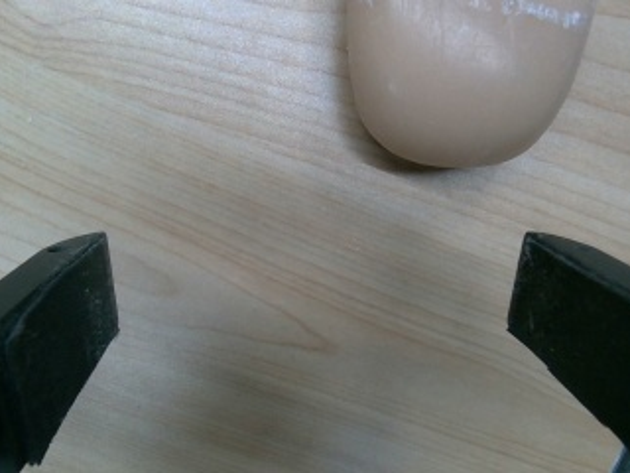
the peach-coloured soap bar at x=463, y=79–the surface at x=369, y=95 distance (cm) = 2.1
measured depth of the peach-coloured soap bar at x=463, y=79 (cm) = 9.8
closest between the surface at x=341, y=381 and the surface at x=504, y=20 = surface at x=504, y=20
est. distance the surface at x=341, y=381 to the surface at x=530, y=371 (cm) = 5.9
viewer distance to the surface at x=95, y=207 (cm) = 12.0
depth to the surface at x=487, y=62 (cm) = 9.7
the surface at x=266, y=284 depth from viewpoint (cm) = 12.7
